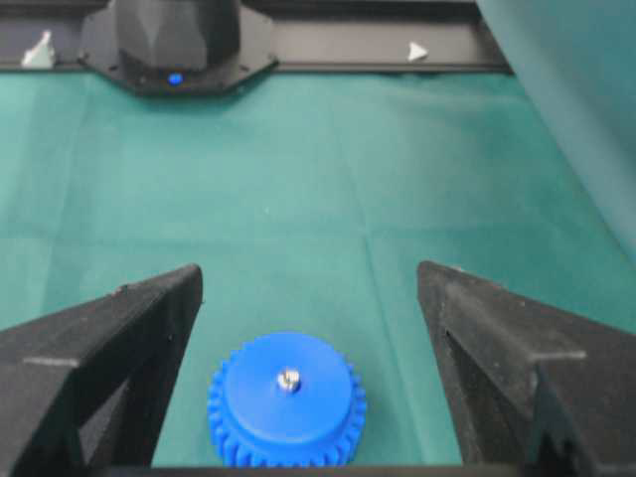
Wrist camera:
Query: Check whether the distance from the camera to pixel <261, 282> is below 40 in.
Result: Yes.
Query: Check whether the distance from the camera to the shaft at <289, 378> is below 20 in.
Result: Yes.
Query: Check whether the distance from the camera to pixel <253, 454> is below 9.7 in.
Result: No.
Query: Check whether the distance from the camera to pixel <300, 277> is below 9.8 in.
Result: No.
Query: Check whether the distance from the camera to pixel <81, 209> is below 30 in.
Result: Yes.
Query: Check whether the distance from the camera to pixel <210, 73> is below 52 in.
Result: Yes.
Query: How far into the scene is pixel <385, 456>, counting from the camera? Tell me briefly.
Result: 15.6 in, roughly.
